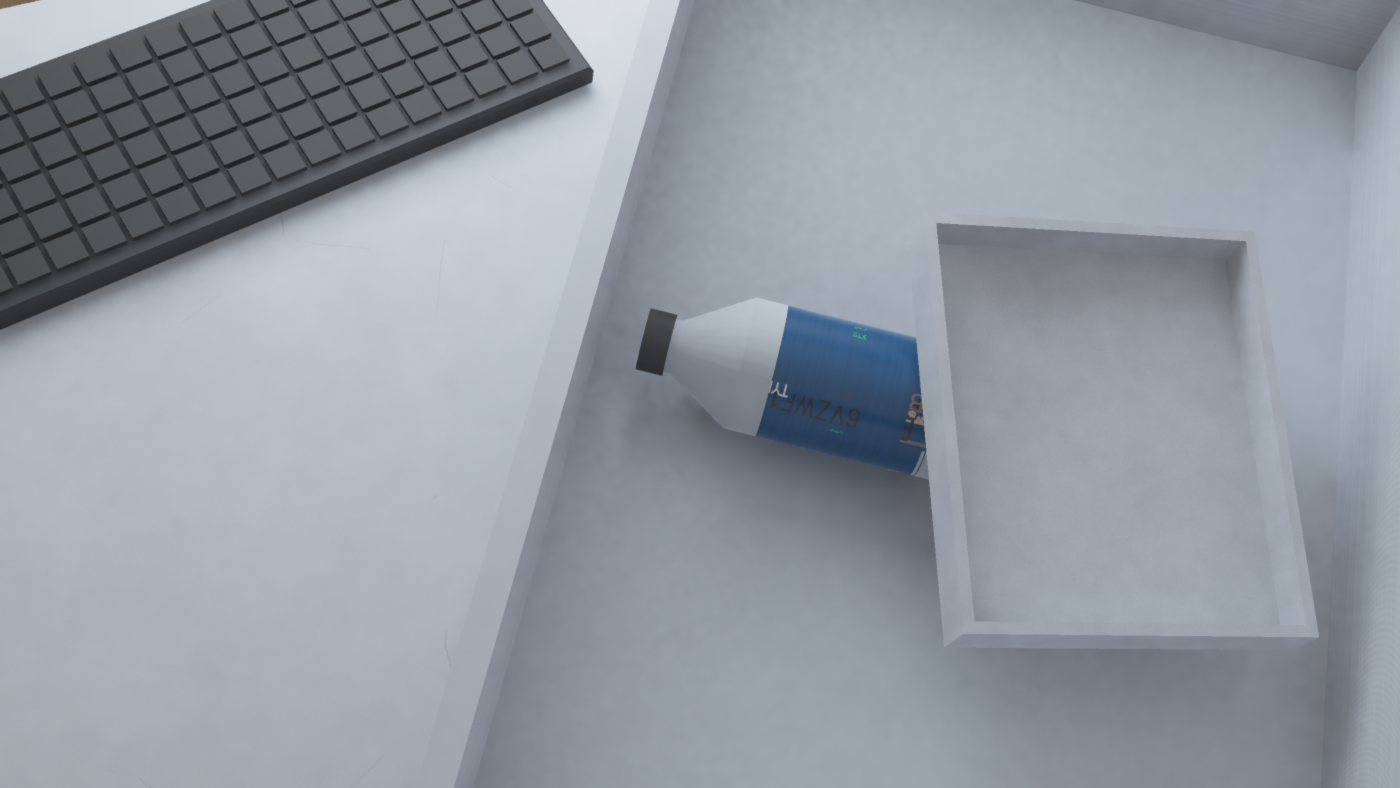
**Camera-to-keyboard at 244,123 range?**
~98.7 cm.

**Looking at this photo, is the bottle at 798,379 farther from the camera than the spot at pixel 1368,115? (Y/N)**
N.

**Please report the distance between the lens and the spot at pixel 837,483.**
~94.5 cm.

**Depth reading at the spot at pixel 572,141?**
~102.8 cm.

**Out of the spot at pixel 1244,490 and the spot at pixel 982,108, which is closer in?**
The spot at pixel 1244,490.

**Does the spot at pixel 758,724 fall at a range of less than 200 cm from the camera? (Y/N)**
Y.

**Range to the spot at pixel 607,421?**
~94.5 cm.

